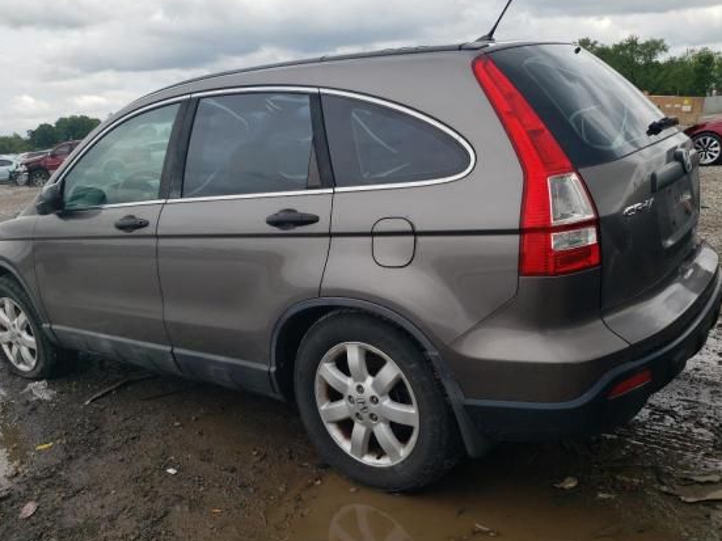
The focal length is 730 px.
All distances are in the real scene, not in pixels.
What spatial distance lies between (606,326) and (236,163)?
5.92 feet

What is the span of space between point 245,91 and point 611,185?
5.75 ft

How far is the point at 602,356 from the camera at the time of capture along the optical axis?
252 centimetres

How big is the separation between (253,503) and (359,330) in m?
0.95

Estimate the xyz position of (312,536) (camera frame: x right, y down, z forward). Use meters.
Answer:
(-0.19, 1.06, 2.93)

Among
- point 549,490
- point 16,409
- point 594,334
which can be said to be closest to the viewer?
point 594,334

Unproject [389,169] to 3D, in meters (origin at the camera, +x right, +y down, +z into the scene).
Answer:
(0.11, -0.40, 2.88)

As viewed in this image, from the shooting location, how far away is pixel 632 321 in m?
2.65

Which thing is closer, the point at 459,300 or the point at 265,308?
the point at 459,300

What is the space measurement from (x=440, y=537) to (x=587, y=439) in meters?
0.98

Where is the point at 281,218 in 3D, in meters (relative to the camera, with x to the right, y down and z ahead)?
(-0.34, -0.22, 3.11)

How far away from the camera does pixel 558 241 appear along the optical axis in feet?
8.19

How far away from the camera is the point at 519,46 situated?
3007 millimetres

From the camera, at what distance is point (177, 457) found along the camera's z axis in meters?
3.69

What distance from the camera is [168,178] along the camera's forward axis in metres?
3.68

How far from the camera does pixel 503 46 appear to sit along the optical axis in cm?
294

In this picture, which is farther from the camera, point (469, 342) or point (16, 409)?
point (16, 409)

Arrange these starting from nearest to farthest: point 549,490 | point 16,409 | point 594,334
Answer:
1. point 594,334
2. point 549,490
3. point 16,409

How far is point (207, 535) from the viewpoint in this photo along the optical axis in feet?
9.85

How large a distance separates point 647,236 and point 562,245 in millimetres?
487

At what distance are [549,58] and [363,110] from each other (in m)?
0.81

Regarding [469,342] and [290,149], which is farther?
[290,149]

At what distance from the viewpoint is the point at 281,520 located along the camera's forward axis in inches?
120
